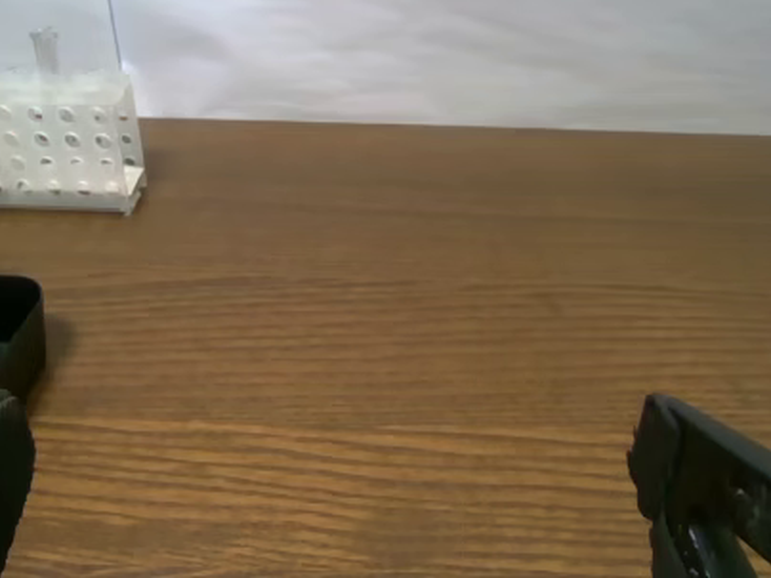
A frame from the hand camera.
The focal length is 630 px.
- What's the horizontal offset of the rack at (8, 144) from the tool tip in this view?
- left 0.251 m
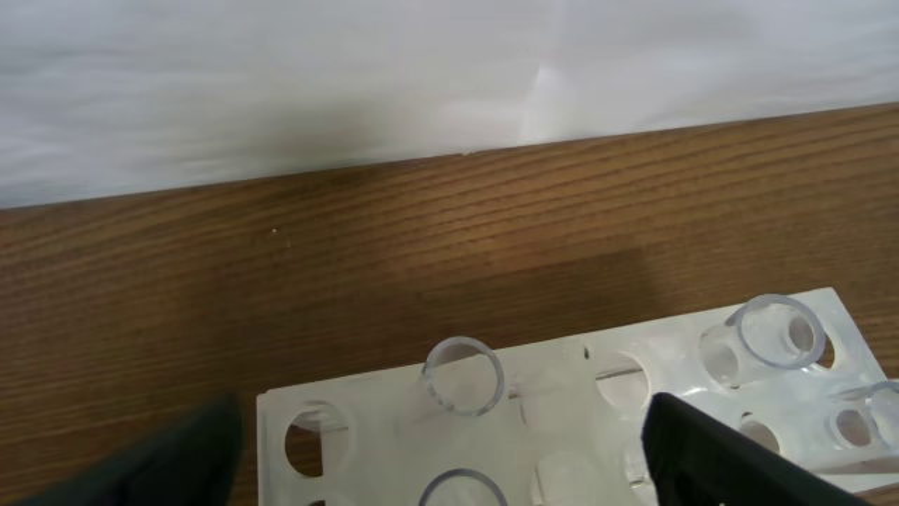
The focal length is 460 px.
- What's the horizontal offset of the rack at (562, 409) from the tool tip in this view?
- right 0.033 m
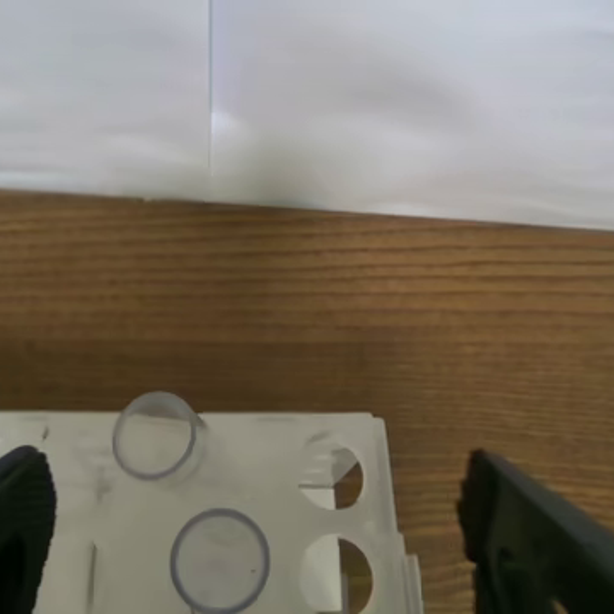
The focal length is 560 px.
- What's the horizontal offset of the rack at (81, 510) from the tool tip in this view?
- left 0.044 m
